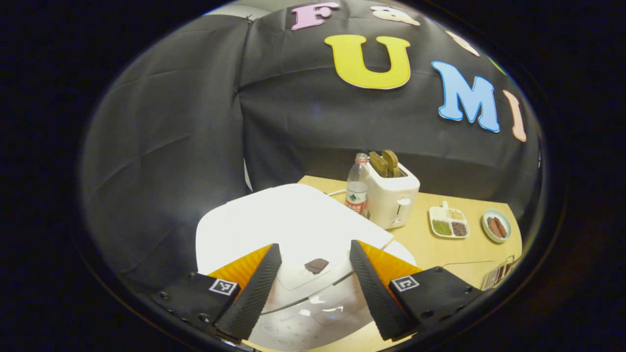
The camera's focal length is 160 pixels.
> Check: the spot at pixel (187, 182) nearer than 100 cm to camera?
yes
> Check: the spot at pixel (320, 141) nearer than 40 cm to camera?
no
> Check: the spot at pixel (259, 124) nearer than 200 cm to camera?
yes
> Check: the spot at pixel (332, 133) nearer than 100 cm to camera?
yes
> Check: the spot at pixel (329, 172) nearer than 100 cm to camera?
yes
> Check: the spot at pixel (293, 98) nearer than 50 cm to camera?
no
